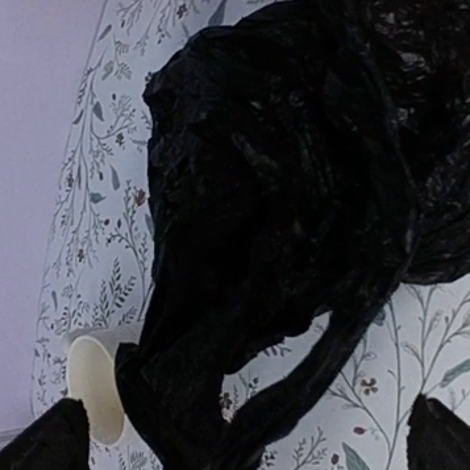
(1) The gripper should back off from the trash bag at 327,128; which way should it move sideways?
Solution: Left.
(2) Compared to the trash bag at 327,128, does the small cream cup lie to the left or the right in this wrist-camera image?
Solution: Left.
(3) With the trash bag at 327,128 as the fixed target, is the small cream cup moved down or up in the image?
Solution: Up.
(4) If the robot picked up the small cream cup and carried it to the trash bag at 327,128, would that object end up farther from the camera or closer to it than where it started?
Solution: Closer.
